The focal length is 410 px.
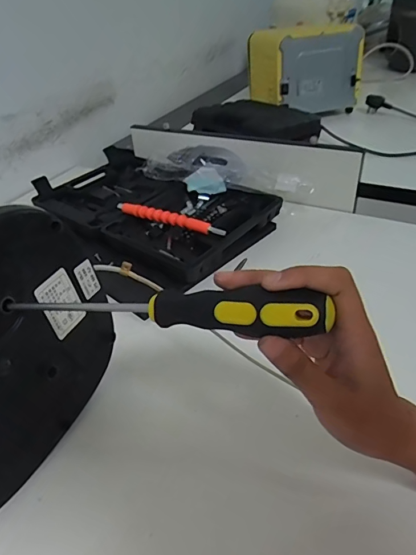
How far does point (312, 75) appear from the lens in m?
0.85

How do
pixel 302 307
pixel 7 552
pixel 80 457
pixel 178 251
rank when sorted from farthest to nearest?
pixel 178 251
pixel 80 457
pixel 7 552
pixel 302 307

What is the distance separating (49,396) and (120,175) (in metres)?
0.47

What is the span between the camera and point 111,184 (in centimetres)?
69.2

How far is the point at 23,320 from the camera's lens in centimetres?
29.9

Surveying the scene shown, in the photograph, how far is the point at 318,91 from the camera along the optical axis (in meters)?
0.86

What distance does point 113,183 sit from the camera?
695mm

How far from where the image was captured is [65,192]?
656mm

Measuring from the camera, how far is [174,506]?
296mm

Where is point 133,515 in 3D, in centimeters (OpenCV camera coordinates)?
(-5.4, 17.3, 29.7)

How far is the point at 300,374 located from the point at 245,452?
131mm

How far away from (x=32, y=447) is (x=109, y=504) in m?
0.07

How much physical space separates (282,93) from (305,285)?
30.31 inches

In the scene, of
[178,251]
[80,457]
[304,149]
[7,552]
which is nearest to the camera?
[7,552]

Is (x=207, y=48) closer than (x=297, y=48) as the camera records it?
No

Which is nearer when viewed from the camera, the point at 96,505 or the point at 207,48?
the point at 96,505

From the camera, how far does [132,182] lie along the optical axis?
70.2 cm

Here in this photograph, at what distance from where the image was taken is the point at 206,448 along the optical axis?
331 mm

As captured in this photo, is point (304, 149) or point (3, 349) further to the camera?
point (304, 149)

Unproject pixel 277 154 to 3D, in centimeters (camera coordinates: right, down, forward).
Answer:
(10.7, -18.8, 62.8)

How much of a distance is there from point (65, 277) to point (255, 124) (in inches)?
20.00

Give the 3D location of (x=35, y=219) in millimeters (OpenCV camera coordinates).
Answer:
(-127, -43, 302)

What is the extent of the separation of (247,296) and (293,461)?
16.5 centimetres
